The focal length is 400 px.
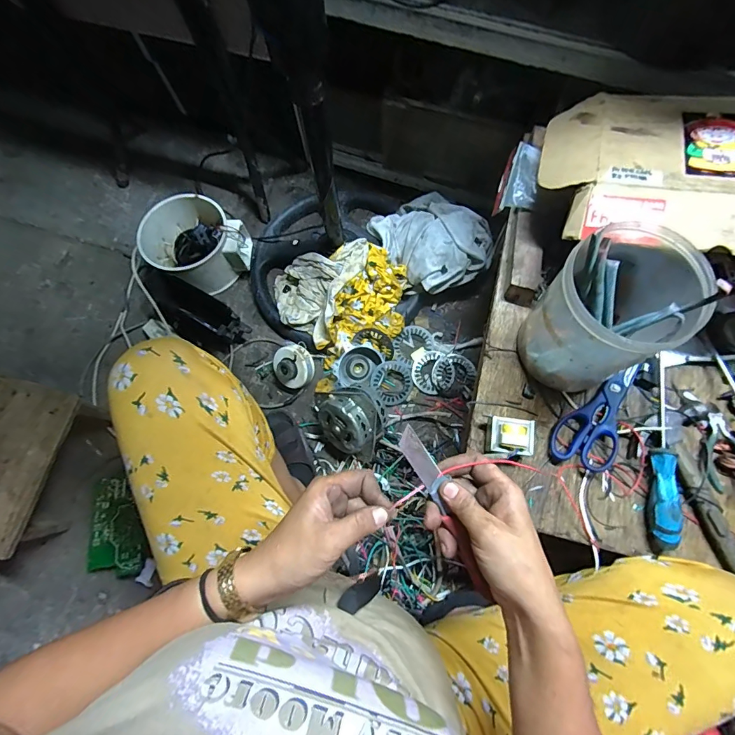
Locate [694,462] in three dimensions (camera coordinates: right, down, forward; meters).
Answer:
(0.404, 0.117, 0.478)

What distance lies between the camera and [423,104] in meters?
0.778

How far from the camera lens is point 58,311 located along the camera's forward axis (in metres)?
0.993

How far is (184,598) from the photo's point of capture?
0.986 feet

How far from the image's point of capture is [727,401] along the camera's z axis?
50.1 cm

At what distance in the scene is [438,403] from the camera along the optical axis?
2.813 ft

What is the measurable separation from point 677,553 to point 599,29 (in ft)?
2.394

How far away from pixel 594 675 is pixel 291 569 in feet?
1.093

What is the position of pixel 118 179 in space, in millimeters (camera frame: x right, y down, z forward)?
(-656, -496, 1064)

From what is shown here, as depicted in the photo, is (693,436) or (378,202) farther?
(378,202)

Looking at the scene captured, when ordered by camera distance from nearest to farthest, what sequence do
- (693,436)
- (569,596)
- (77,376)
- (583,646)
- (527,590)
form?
(527,590) → (583,646) → (569,596) → (693,436) → (77,376)

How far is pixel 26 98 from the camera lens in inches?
38.80

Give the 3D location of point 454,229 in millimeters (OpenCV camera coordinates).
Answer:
(187, -294, 841)

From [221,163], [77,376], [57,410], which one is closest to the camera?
[57,410]

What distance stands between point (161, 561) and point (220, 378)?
0.702ft

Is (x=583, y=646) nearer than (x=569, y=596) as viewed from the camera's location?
Yes

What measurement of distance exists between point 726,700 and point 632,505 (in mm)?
184

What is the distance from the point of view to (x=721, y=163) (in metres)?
0.431

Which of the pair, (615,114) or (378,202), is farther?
(378,202)

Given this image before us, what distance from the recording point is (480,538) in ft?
0.983

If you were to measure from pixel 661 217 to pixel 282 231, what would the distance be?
80.7 cm

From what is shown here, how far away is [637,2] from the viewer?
1.776ft

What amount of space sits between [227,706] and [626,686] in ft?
1.250
